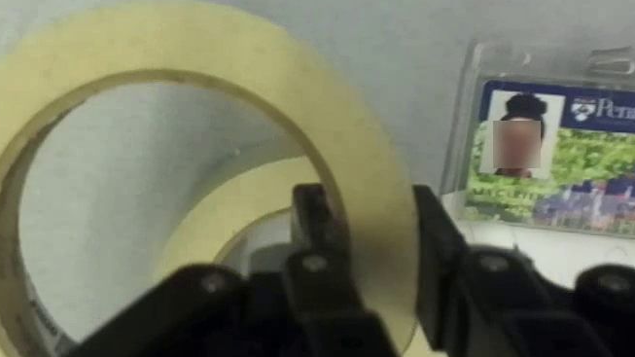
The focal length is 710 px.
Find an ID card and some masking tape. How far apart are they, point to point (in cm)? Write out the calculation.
ID card: at (598, 158), depth: about 26.2 cm
Masking tape: at (209, 46), depth: about 14.3 cm
Gap in the image plane: about 14.2 cm
Depth gap = 26.2 - 14.3 = 11.9 cm
Total distance = sqrt(gap in the image plane^2 + depth gap^2) = sqrt(14.2^2 + 11.9^2) = 18.5 cm
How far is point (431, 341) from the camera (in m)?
0.138
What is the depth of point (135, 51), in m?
0.143
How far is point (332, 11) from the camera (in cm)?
25.6
